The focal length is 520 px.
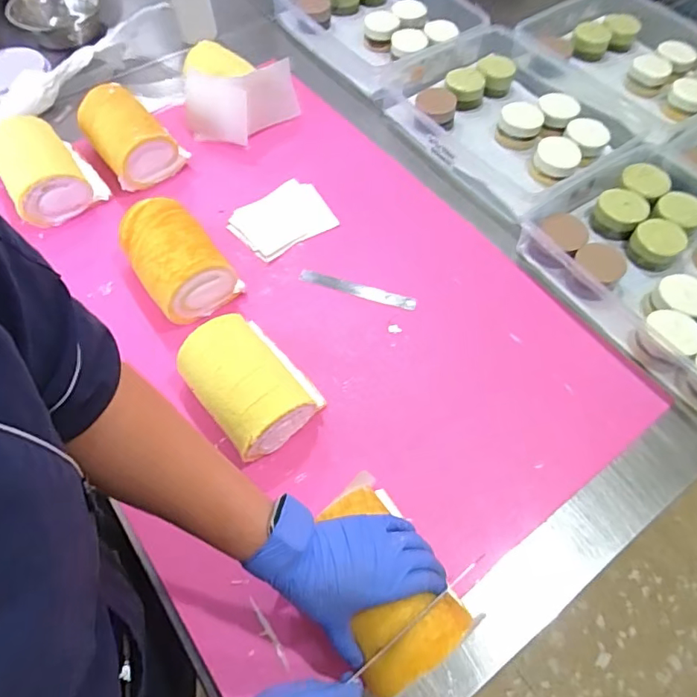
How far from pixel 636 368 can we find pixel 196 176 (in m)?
0.69

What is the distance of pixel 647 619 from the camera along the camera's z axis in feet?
3.75

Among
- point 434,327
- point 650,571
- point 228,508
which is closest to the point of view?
point 228,508

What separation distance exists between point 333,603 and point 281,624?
12.4cm

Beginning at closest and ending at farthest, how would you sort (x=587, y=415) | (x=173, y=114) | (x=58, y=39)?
1. (x=587, y=415)
2. (x=173, y=114)
3. (x=58, y=39)

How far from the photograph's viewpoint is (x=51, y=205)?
2.493ft

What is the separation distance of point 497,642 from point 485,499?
0.14 m

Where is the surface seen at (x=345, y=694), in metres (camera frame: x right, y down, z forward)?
(-0.002, 0.271, 0.406)

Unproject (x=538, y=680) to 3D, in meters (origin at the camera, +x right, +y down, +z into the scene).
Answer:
(0.400, 0.702, 1.094)

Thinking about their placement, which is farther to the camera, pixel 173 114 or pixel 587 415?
pixel 173 114

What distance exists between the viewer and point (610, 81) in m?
0.93

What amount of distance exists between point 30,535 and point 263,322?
1.628ft

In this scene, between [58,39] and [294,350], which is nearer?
[294,350]

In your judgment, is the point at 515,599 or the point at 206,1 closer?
the point at 515,599

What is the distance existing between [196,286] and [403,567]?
403mm

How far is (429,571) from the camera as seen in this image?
18.01 inches

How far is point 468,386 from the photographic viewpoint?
645 millimetres

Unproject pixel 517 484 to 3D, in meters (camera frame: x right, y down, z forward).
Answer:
(0.192, 0.154, 0.589)

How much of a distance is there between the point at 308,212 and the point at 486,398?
14.75 inches

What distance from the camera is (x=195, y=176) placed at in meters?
0.81

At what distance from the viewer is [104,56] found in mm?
909

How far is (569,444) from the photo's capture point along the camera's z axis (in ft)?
2.00

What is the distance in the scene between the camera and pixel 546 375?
0.65m
